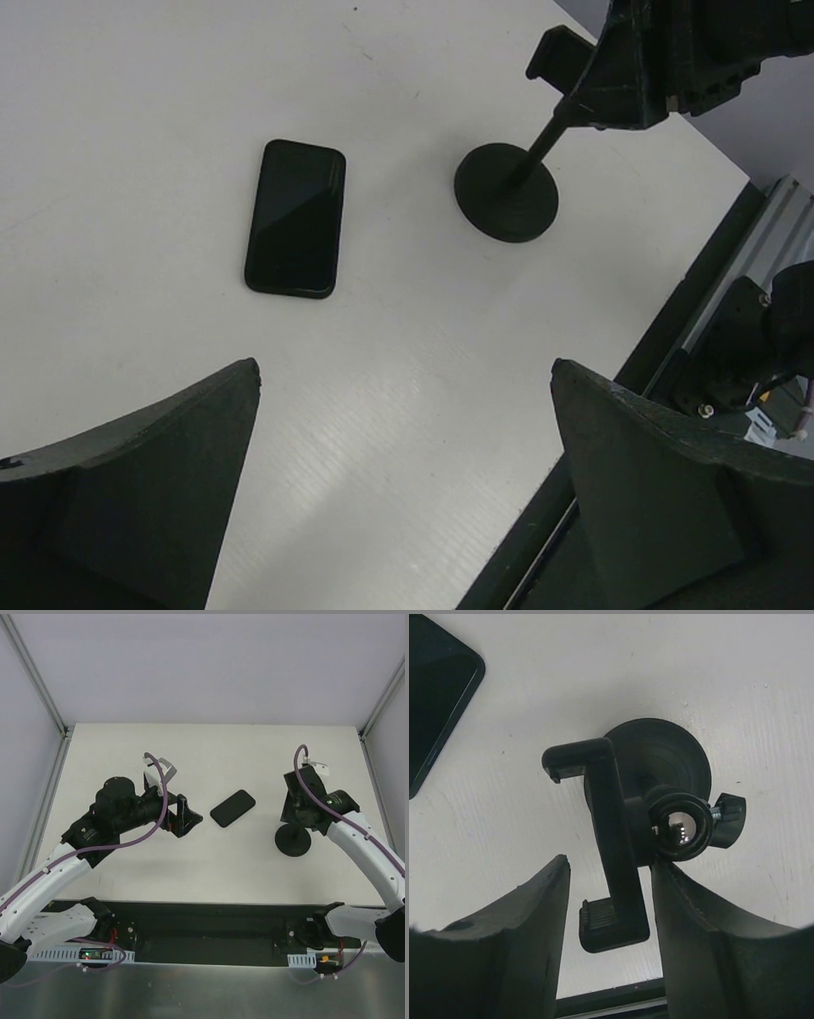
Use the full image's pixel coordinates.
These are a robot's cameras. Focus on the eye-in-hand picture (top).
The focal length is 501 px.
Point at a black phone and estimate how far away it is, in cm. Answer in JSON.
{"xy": [297, 216], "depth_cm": 43.3}
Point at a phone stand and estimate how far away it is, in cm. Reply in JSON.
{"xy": [505, 191], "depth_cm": 49.6}
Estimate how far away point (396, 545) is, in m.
0.373
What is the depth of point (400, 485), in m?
0.389
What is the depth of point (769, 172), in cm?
66.3
